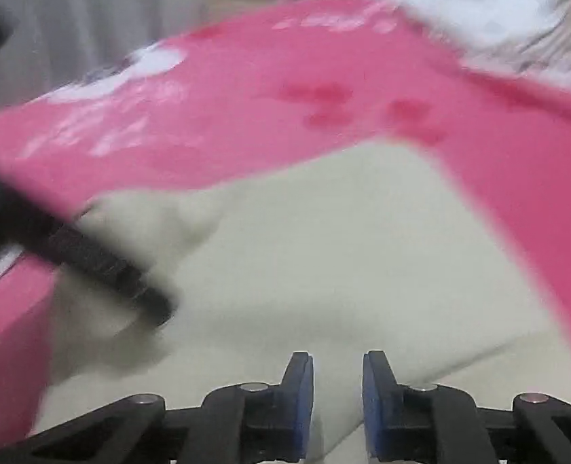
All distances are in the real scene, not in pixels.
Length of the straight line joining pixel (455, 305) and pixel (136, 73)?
59.2 centimeters.

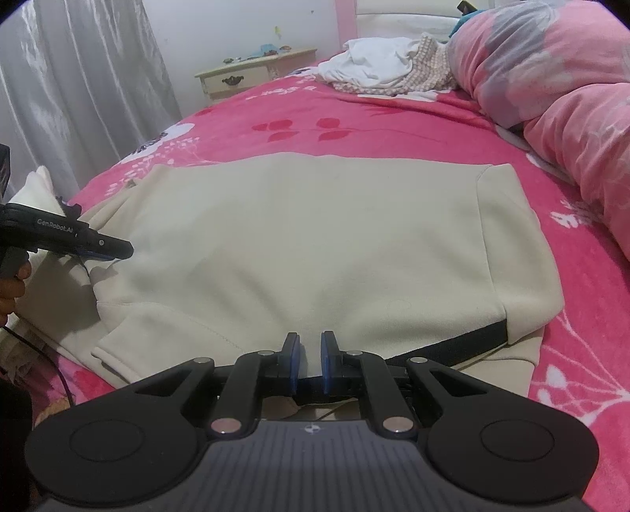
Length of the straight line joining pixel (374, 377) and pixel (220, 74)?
166.5 centimeters.

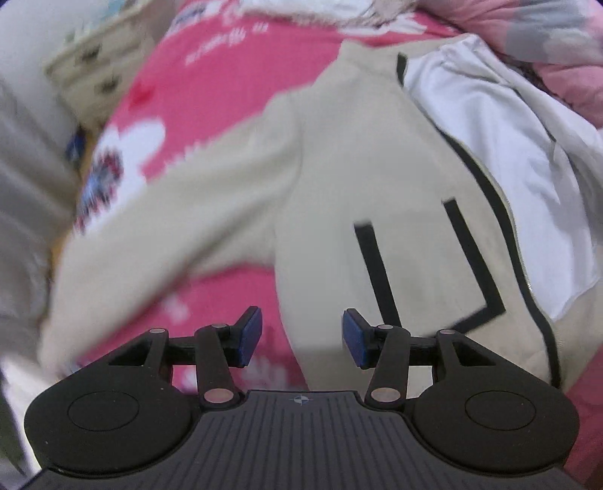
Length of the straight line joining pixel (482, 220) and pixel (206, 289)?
27.7 centimeters.

